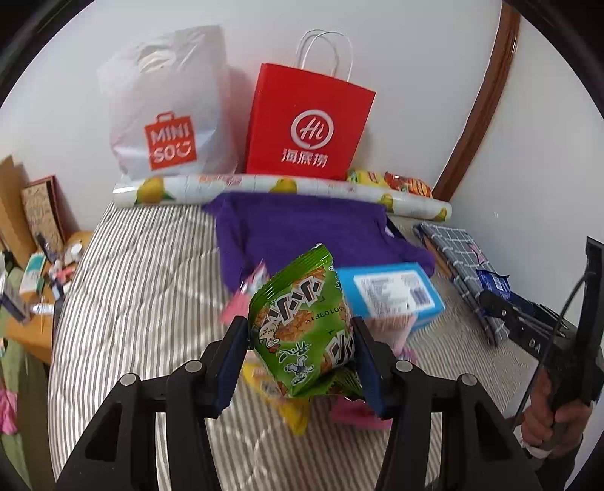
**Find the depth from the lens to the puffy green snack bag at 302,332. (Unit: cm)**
9.4 cm

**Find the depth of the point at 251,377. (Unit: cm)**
19.6 cm

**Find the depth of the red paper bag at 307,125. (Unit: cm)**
38.7 cm

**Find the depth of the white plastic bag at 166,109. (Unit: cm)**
26.7 cm

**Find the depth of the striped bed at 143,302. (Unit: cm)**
24.2 cm

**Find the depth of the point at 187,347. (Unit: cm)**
22.1 cm

